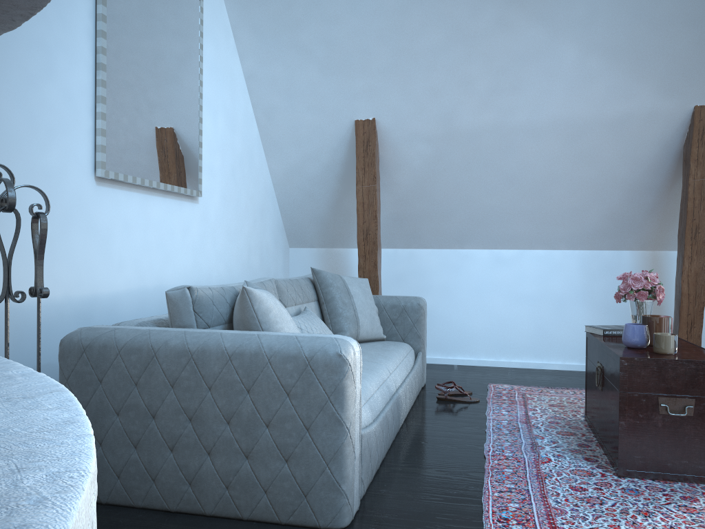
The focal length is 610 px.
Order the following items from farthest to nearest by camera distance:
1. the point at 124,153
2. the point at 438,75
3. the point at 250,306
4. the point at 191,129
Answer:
the point at 438,75 → the point at 191,129 → the point at 124,153 → the point at 250,306

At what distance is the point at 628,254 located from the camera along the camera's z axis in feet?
15.5

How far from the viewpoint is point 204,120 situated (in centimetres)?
375

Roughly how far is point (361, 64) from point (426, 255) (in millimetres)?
1692

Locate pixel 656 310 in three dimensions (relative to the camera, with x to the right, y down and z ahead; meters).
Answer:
(2.33, 0.36, 4.69)

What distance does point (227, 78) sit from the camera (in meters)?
4.06

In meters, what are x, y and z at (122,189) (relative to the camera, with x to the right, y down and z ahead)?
(-1.10, -0.36, 2.93)

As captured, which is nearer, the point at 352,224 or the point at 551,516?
the point at 551,516

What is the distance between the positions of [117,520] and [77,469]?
1.59 m

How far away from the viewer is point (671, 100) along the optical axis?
3.90 meters

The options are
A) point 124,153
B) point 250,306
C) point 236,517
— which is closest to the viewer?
point 236,517

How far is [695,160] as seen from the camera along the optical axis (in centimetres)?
395

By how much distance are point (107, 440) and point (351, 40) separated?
294 cm

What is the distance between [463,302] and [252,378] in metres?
3.25

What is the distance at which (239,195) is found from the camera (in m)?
4.28

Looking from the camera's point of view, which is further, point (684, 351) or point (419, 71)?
point (419, 71)

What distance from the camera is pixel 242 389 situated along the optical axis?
6.60ft

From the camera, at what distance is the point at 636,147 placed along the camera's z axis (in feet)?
13.6

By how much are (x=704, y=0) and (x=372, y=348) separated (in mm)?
2762

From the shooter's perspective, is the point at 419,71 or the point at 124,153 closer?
the point at 124,153

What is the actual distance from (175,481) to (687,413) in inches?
76.8

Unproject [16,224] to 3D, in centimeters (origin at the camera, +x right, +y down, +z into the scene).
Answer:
(-91, -11, 166)

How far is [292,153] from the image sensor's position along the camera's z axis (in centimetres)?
468
